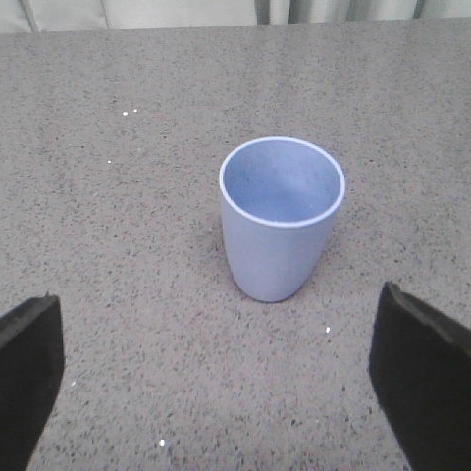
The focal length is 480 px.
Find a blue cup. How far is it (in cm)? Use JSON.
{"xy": [281, 183], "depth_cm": 35.0}
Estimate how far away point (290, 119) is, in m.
0.51
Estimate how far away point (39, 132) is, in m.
0.49
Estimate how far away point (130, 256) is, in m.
0.39
